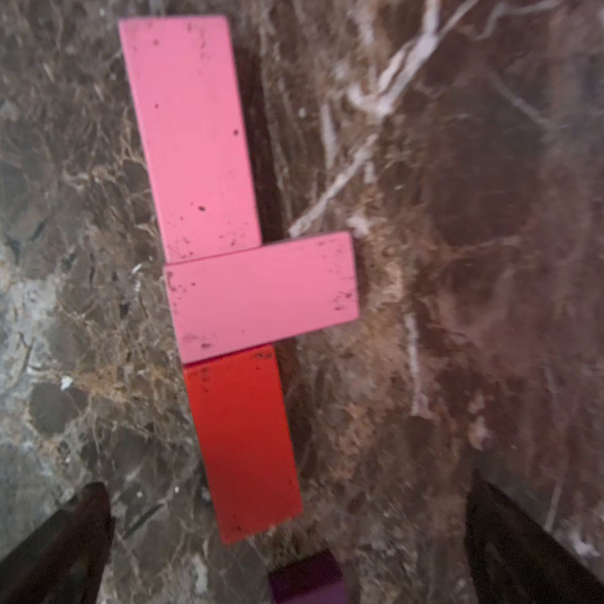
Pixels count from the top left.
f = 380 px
Q: Which direction along the image's vertical axis must the gripper shift to point at the dark purple block at [308, 585]? Reply in plain English.
A: Should be down.
Q: How much more forward travel do the fingers need to be level with the long pink block at [190, 140]? Reply in plain English.
A: About 50mm.
Q: how much further does the gripper need to advance to be level with the dark purple block at [308, 585]
Reply in plain English.
A: 19mm in the pointing direction.
Q: Horizontal alignment with the red block at [244, 439] requires moving which way, left or right? Reply in plain English.
A: Pretty sure it's left.
